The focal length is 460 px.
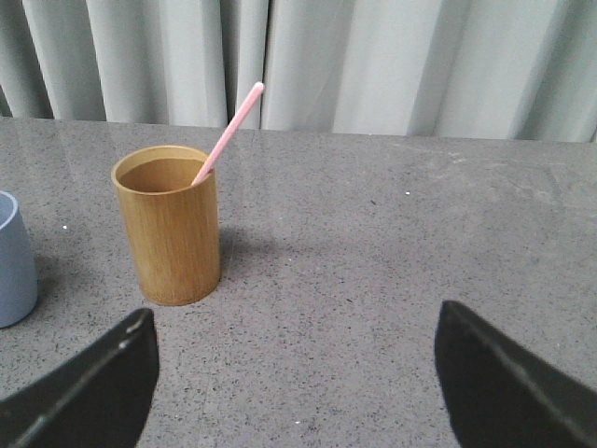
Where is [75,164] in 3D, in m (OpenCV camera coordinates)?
(-0.295, -0.065, 0.619)

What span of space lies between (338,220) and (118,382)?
0.468m

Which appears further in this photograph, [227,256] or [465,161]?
[465,161]

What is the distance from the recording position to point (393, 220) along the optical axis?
0.553 meters

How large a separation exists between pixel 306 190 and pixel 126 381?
512 millimetres

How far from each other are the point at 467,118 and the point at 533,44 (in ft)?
0.449

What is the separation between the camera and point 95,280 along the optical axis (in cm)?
45.2

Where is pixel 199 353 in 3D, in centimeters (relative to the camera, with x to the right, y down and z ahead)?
(-8.1, 11.8, 39.0)

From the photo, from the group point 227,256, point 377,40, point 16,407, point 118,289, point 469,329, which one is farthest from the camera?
point 377,40

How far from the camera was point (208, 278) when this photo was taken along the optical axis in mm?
429

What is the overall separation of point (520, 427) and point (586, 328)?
1.414 ft

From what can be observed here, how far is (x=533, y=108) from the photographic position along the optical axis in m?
0.752

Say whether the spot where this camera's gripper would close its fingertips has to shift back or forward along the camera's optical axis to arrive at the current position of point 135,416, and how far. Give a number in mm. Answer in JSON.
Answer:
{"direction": "back", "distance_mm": 19}

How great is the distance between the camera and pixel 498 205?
23.16 inches

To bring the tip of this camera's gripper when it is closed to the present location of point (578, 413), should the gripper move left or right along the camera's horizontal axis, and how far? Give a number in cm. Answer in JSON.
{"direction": "right", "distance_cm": 3.8}

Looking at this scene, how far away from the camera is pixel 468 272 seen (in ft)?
1.598

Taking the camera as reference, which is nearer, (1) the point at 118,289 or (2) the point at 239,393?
(2) the point at 239,393

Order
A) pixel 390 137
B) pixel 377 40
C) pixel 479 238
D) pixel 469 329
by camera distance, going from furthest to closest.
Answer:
1. pixel 390 137
2. pixel 377 40
3. pixel 479 238
4. pixel 469 329

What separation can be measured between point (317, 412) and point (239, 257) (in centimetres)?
18.8

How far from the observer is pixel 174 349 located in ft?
1.284

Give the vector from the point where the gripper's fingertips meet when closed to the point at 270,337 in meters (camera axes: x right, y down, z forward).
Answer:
(-0.025, 0.078, 0.290)

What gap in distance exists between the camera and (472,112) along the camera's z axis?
2.435ft

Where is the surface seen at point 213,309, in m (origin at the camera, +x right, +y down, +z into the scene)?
(-0.077, 0.089, 0.428)

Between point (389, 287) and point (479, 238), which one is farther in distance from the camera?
point (479, 238)

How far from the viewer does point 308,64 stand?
27.07 inches

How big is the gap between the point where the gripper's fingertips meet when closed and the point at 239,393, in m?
0.273

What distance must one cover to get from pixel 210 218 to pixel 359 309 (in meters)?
0.165
